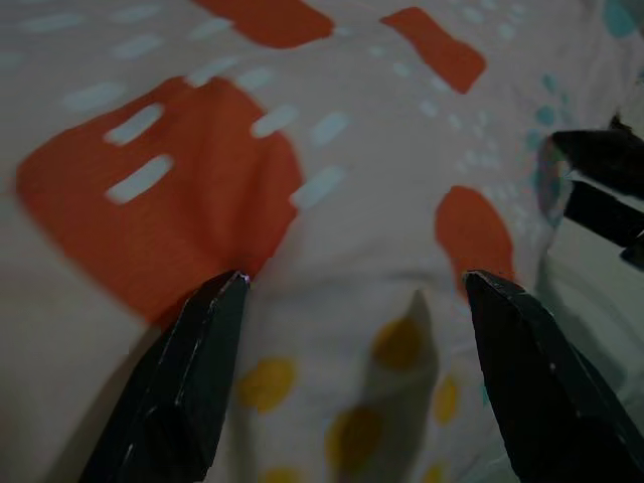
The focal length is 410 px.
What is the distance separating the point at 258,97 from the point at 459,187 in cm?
7.9

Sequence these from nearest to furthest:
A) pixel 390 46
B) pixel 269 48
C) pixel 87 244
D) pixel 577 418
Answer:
pixel 577 418, pixel 87 244, pixel 269 48, pixel 390 46

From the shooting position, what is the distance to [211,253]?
10.4 cm

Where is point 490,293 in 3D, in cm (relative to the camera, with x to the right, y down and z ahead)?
(3.9, 1.2, 9.7)

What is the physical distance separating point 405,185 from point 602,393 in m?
0.082

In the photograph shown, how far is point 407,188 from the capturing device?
13.4cm

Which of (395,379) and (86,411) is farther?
(395,379)

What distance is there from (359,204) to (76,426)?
0.283 ft

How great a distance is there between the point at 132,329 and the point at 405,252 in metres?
0.076

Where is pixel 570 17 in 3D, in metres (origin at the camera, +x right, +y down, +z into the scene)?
(0.183, -0.167, 0.307)

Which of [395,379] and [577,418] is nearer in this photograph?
[577,418]

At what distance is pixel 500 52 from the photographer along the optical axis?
0.225 meters

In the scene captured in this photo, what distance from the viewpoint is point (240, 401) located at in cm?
9.8

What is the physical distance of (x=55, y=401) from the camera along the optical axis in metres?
0.079

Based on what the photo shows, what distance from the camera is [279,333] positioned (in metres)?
0.104

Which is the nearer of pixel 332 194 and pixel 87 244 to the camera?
pixel 87 244

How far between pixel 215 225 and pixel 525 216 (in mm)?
137

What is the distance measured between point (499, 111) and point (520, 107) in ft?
0.083

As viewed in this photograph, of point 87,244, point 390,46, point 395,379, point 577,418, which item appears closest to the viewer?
point 577,418

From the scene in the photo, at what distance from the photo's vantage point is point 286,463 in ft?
0.315

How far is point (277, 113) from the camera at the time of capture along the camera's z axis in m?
0.120

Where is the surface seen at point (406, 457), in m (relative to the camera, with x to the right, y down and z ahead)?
(0.022, 0.059, 0.112)

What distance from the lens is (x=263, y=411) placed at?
0.097 m
